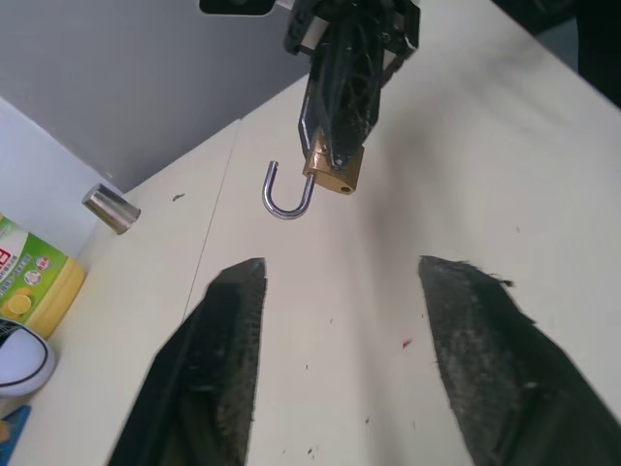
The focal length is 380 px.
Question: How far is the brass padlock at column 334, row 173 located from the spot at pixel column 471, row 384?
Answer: 101 millimetres.

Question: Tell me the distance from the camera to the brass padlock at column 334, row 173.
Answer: 155 millimetres.

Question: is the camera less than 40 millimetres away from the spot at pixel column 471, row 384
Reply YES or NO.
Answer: NO.

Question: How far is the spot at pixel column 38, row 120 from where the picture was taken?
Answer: 750 millimetres.

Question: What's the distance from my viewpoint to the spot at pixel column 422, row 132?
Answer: 331 millimetres.

